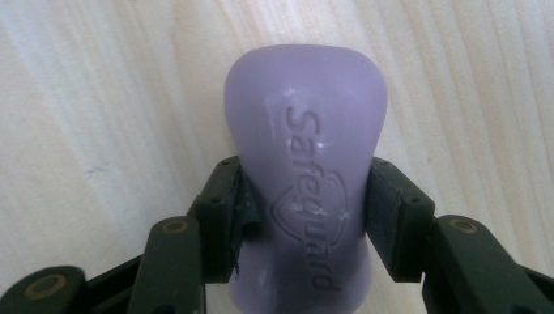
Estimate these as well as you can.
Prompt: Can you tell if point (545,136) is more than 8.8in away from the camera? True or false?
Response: false

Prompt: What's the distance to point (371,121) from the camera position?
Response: roughly 0.078m

